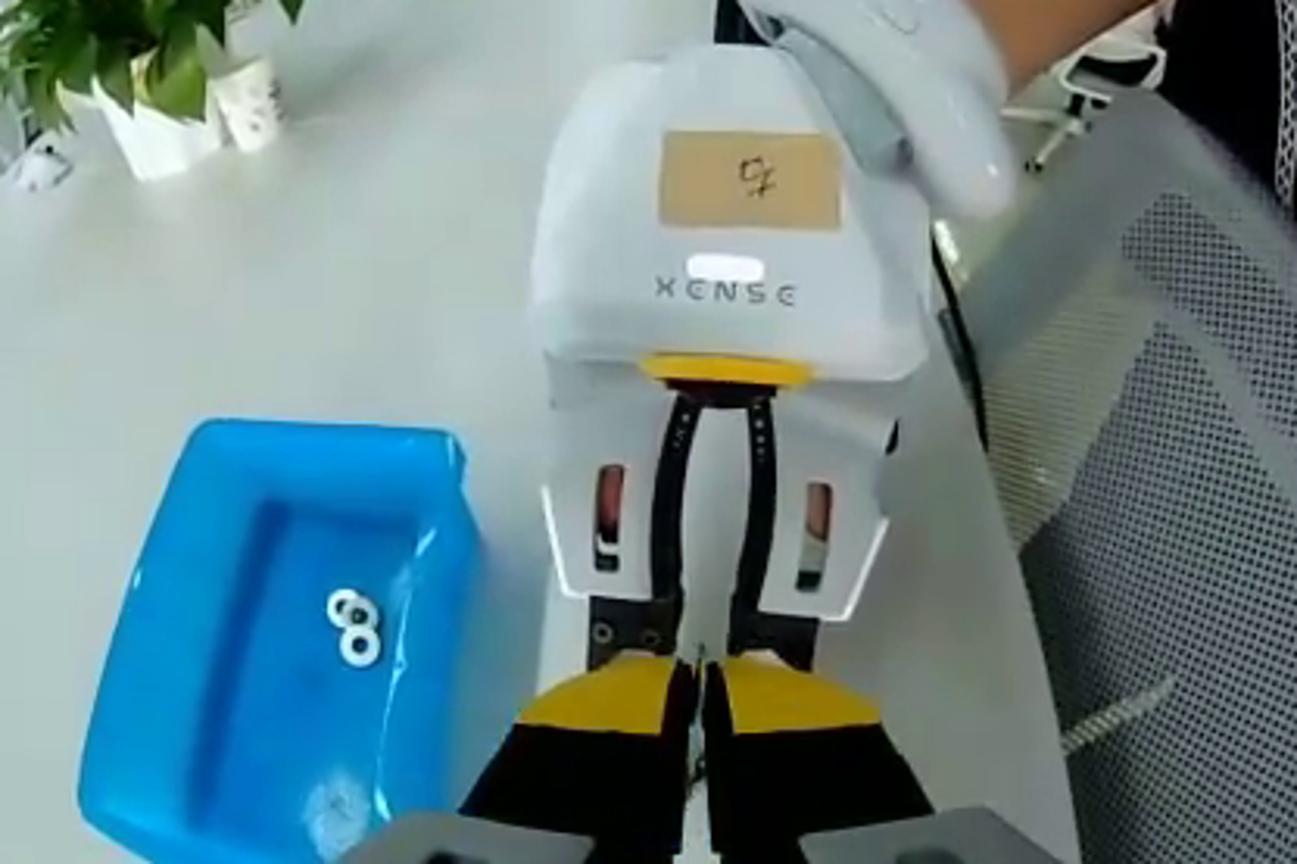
From the image, estimate how long the tan label at (724, 179) really is.
A. 51 mm
B. 25 mm

B

When you look at this photo, can you tell me which of the two, the tan label at (724, 179) or the blue container at (247, 756), is positioned farther away from the camera that took it?
A. the blue container
B. the tan label

A

